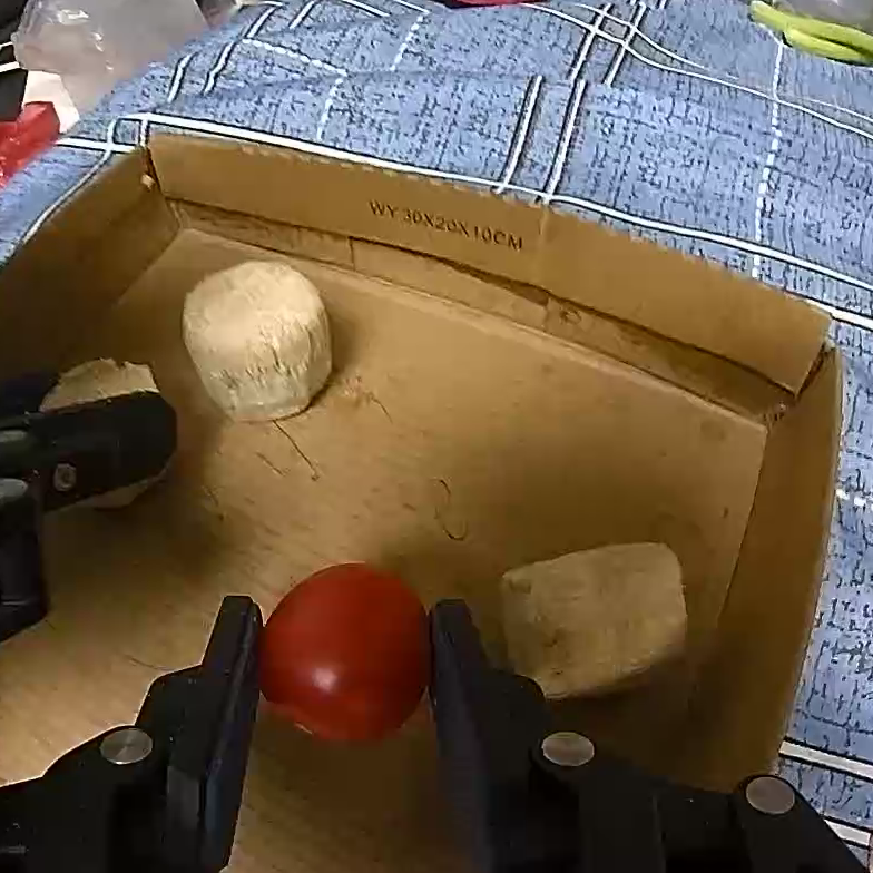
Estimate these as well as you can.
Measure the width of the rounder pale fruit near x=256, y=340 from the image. 3.4 centimetres.
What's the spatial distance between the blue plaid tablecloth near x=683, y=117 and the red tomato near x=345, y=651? 22.3 centimetres.
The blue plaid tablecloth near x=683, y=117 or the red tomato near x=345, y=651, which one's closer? The red tomato.
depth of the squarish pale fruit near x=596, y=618 11.1 centimetres.
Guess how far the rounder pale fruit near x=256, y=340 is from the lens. 15.2 centimetres.
